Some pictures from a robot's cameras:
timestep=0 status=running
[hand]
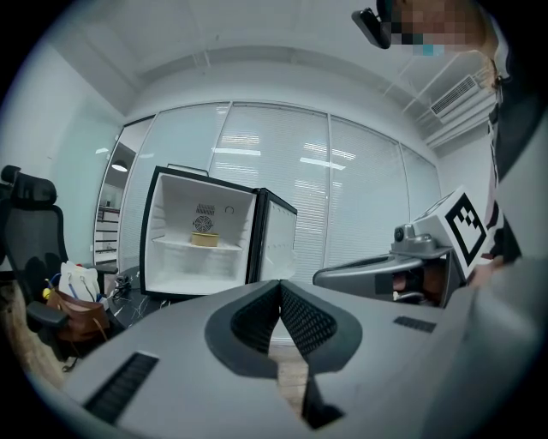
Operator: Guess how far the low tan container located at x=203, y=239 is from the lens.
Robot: The depth of the low tan container located at x=203, y=239 is 45.7 centimeters.
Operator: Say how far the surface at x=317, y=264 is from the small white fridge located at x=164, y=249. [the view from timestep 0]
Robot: The distance from the surface at x=317, y=264 to the small white fridge located at x=164, y=249 is 103.4 centimeters.
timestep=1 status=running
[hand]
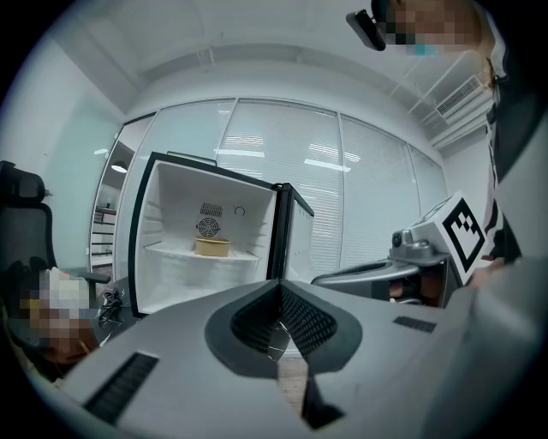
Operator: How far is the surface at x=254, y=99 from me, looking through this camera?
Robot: The camera sees the surface at x=254, y=99 at a depth of 107.9 centimeters.
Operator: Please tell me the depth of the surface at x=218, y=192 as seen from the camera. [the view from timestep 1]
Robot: The image puts the surface at x=218, y=192 at a depth of 46.5 centimeters.
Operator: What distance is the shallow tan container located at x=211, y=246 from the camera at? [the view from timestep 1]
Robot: The distance between the lens and the shallow tan container located at x=211, y=246 is 35.7 centimeters.
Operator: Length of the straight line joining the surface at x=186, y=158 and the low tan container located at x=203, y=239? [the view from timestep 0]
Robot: The real-world distance between the surface at x=186, y=158 and the low tan container located at x=203, y=239 is approximately 105.3 centimeters.
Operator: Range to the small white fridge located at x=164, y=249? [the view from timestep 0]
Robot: The camera is separated from the small white fridge located at x=164, y=249 by 48.3 centimeters.
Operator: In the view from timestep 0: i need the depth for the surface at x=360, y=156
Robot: The z-distance from the camera to the surface at x=360, y=156 is 116.9 centimeters.
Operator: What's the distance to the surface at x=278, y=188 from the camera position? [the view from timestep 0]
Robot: Looking through the camera, the surface at x=278, y=188 is about 106.6 centimeters away.
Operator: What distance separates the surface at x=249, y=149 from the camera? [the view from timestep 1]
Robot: The camera sees the surface at x=249, y=149 at a depth of 100.6 centimeters.
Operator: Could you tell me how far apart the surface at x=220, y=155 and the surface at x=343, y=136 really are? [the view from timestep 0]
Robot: A string stretched from the surface at x=220, y=155 to the surface at x=343, y=136 would measure 128.7 centimeters.
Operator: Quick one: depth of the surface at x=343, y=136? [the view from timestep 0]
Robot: By my estimate, the surface at x=343, y=136 is 118.3 centimeters from the camera.
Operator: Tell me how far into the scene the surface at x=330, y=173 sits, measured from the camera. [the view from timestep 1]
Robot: The surface at x=330, y=173 sits 101.7 centimeters from the camera.
